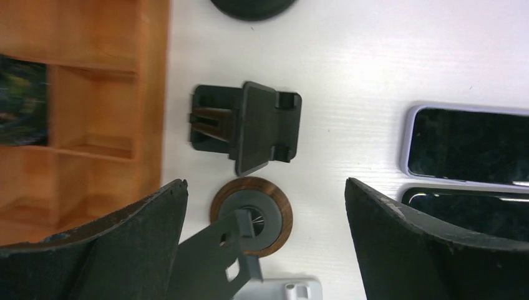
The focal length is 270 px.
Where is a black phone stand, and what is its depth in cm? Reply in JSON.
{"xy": [243, 119], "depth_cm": 18.4}
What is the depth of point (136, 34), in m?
0.282
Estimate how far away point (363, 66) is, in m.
0.270
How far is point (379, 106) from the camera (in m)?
0.274
